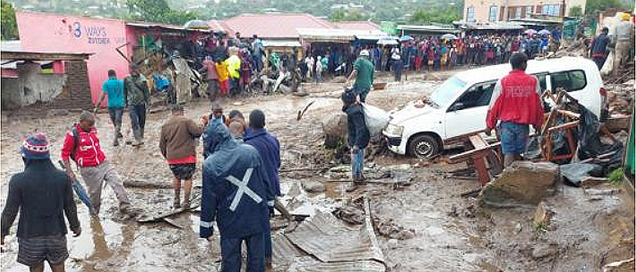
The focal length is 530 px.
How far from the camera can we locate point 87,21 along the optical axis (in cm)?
1645

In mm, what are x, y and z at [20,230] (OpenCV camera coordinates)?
(-2582, 821, 4555)

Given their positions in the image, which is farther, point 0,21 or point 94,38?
point 0,21

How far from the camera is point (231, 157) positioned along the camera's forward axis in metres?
4.46

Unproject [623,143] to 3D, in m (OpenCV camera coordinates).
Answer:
(3.87, 0.10, 6.66)

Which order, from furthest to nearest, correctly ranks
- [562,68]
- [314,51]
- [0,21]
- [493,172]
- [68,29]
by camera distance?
[0,21] → [314,51] → [68,29] → [562,68] → [493,172]

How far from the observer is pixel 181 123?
711 cm

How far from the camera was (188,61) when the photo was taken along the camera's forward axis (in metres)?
18.6

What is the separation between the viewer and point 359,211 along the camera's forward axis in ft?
23.2

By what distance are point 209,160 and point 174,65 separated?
13.5 meters

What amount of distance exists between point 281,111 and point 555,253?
10.9 meters

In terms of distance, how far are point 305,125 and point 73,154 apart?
22.0 feet

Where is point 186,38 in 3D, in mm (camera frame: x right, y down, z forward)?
(-5037, -3715, 20078)

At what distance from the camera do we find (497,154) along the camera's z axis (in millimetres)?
7410

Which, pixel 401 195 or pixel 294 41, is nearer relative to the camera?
pixel 401 195

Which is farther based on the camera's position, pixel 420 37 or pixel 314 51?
pixel 420 37

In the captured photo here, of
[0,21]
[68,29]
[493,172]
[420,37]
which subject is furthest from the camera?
[0,21]

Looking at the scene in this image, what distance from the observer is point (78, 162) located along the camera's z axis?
661 centimetres

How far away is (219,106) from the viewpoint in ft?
23.4

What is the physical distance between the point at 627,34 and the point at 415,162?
24.6ft

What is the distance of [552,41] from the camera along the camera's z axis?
26812mm

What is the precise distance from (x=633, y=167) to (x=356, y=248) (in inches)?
125

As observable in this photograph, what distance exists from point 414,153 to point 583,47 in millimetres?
12935
